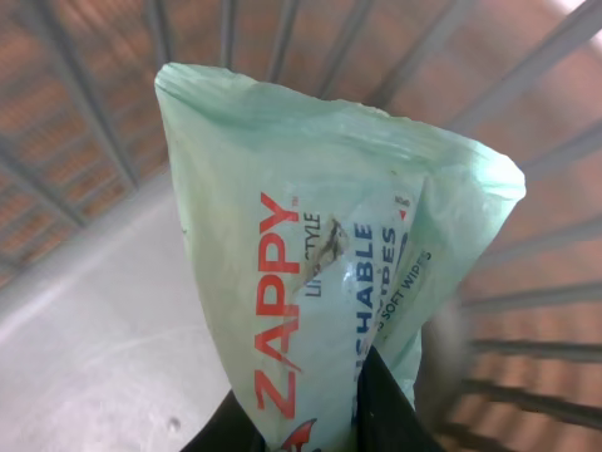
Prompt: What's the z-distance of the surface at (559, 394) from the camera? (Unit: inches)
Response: Approximately 8.1 inches.

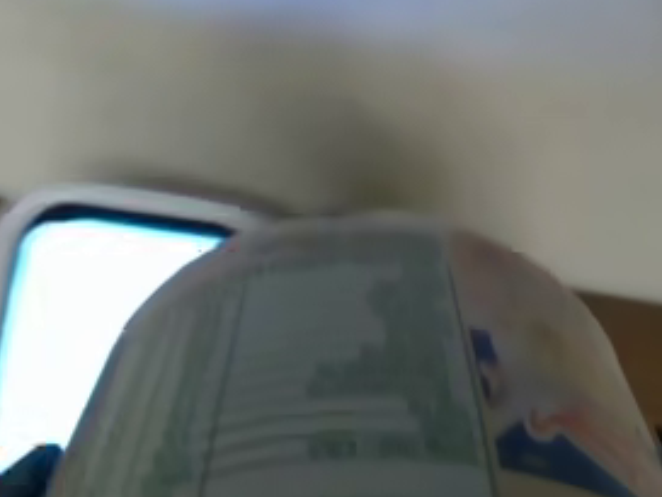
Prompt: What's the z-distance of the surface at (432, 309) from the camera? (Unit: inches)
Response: Approximately 3.2 inches.

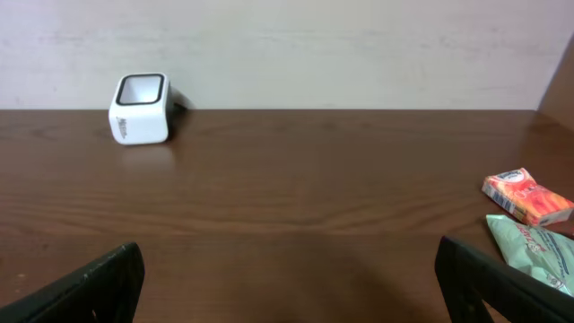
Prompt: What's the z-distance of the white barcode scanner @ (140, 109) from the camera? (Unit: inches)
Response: Approximately 18.2 inches.

